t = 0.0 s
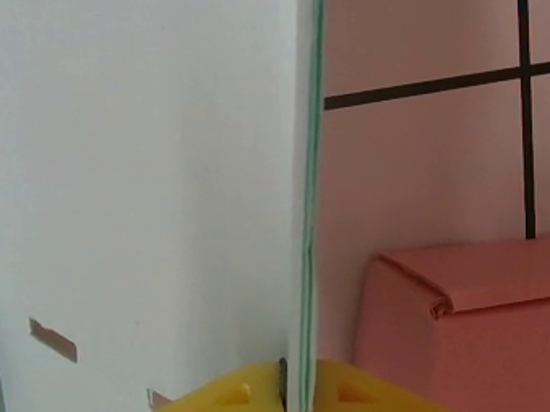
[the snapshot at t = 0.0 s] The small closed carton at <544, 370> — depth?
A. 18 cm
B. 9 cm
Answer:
A. 18 cm
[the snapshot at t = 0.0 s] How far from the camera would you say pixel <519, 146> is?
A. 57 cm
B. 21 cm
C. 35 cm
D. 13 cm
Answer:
B. 21 cm
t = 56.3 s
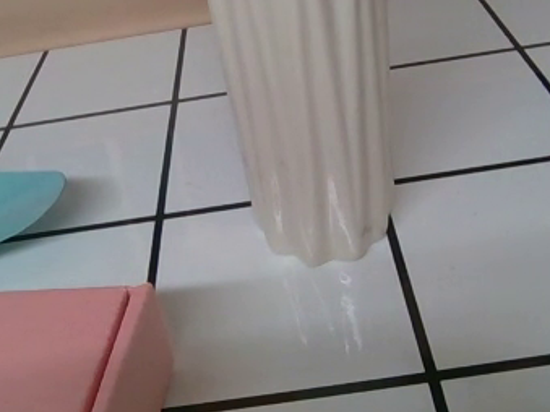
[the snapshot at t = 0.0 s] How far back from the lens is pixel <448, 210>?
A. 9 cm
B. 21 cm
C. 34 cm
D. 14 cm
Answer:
B. 21 cm
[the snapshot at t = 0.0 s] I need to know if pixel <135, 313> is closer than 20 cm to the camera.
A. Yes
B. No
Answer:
A. Yes
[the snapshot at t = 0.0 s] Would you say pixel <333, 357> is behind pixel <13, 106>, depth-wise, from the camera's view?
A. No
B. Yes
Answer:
B. Yes
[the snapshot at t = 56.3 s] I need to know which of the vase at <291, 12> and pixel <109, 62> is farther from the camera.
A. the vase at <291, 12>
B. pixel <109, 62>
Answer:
B. pixel <109, 62>
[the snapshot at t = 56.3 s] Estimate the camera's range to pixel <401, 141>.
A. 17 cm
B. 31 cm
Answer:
B. 31 cm
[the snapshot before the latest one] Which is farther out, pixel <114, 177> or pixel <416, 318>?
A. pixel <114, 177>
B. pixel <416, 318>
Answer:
B. pixel <416, 318>
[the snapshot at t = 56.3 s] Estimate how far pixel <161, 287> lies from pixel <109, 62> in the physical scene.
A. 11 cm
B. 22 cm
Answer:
B. 22 cm
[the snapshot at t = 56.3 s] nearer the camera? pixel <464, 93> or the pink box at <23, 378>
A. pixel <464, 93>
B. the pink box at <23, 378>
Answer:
B. the pink box at <23, 378>
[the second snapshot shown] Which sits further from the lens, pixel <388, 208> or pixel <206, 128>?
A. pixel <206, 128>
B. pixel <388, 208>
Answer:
A. pixel <206, 128>
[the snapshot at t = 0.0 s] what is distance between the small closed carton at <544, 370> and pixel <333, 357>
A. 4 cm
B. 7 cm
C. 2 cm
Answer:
B. 7 cm
